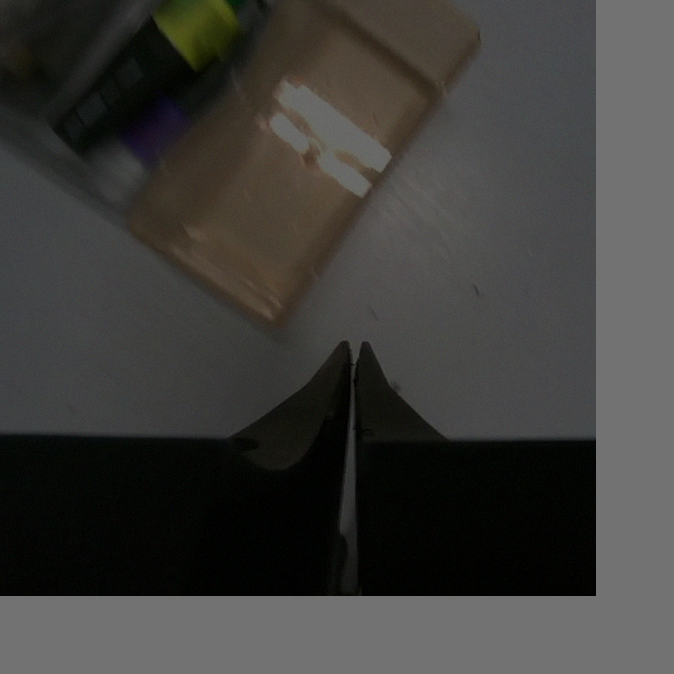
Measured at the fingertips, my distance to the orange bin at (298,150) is 16.8 centimeters.
